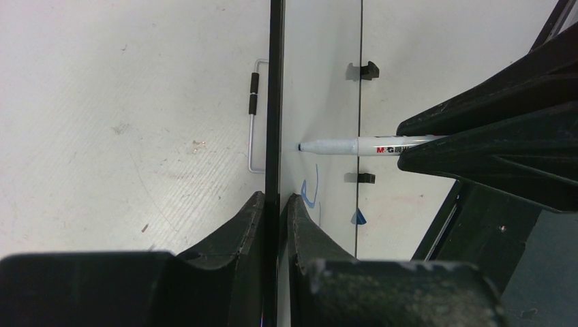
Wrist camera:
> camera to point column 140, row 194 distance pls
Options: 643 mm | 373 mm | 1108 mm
373 mm
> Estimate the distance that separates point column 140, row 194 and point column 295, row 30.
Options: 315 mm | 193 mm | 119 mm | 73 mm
315 mm
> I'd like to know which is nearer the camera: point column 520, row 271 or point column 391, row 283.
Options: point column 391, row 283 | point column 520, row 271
point column 391, row 283
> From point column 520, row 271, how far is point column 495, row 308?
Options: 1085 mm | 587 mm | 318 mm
587 mm
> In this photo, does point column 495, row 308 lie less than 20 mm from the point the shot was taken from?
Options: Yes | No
No
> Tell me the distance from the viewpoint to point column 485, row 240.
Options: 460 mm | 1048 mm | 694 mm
460 mm
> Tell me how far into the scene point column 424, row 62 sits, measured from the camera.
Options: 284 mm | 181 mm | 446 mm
446 mm
